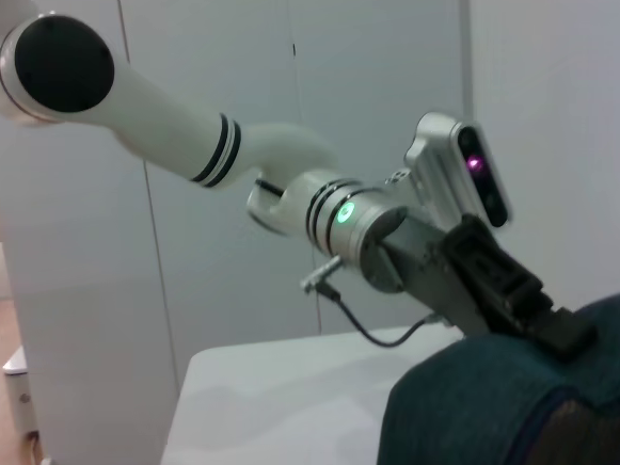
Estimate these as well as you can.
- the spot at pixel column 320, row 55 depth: 1.31 m
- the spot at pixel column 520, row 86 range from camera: 1.07 m
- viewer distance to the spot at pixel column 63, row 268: 1.53 m
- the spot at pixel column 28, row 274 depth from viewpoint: 1.54 m
